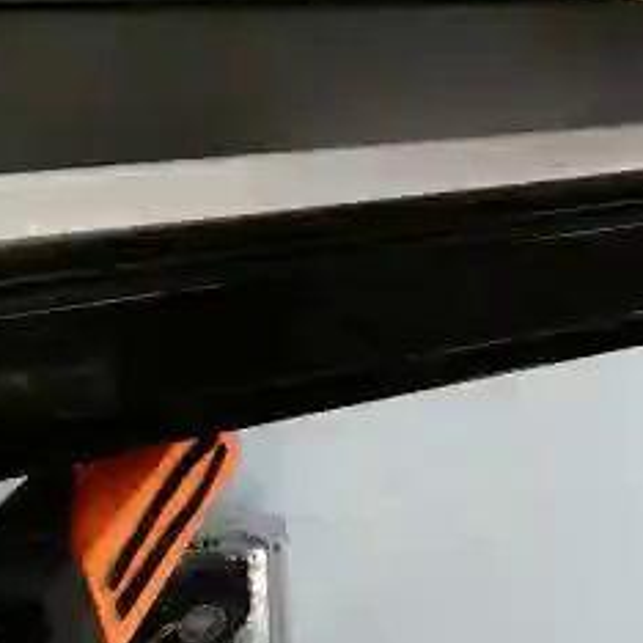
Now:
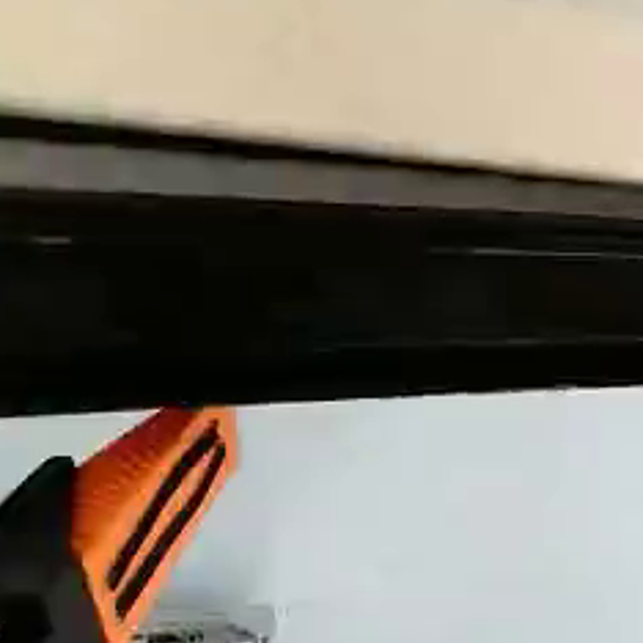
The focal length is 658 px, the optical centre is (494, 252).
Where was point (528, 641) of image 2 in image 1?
[531, 550]
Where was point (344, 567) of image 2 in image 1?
[352, 480]
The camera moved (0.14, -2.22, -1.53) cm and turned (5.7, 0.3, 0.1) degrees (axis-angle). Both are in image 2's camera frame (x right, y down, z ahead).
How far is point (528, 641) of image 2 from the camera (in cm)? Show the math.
Same point in image 1: (531, 550)
Lens distortion: small
Corrected for the turn = (531, 550) rotated by (-5.7, -0.3, -0.1) degrees = (530, 633)
Shift in y = 633 - 641 = -8 px, too small to triangulate
Depth by eye ≈ 106.5 cm
